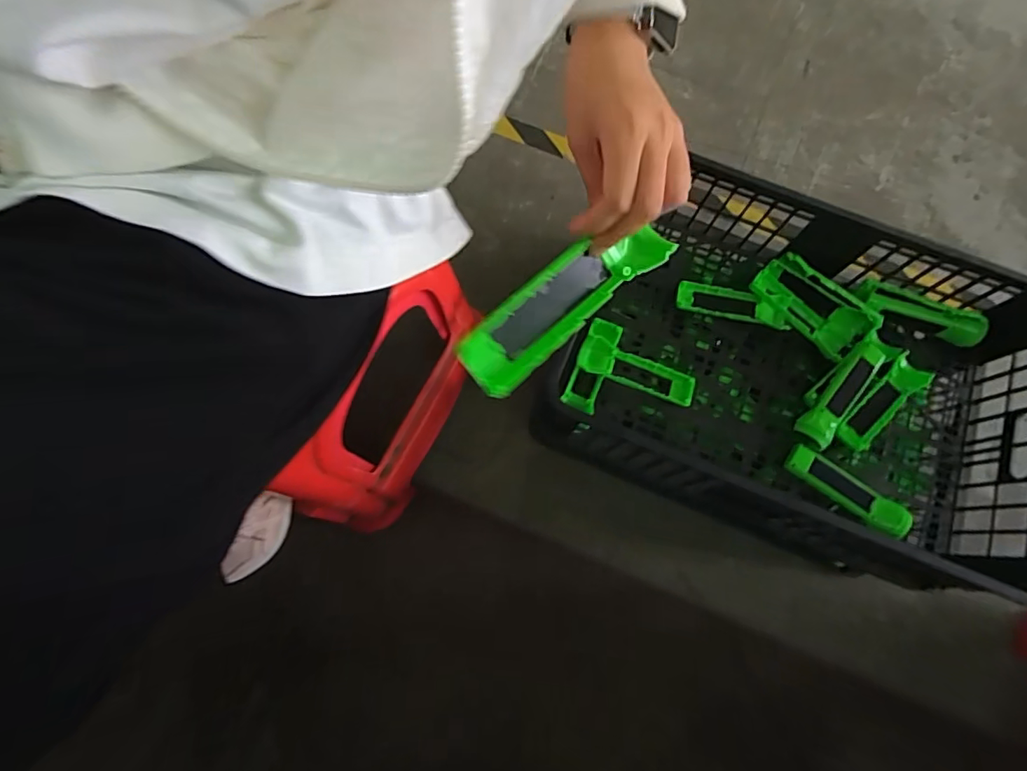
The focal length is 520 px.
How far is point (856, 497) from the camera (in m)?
0.68
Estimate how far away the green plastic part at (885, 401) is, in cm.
74.2
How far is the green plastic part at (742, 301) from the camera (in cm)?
75.9
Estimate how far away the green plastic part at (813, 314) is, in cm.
74.5
